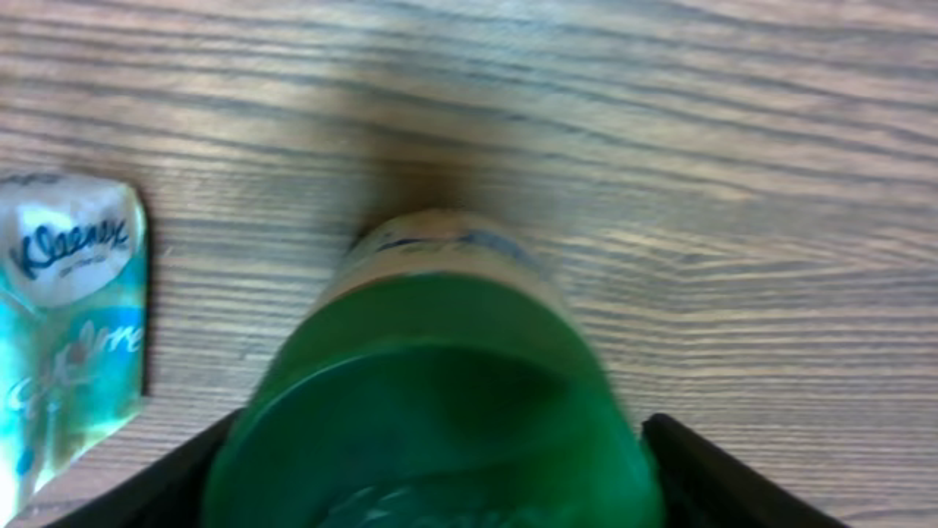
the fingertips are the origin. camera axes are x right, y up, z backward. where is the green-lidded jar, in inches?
-0.2, 0.6, 1.2
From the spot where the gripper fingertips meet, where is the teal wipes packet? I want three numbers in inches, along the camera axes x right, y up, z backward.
-3.5, 1.7, -0.5
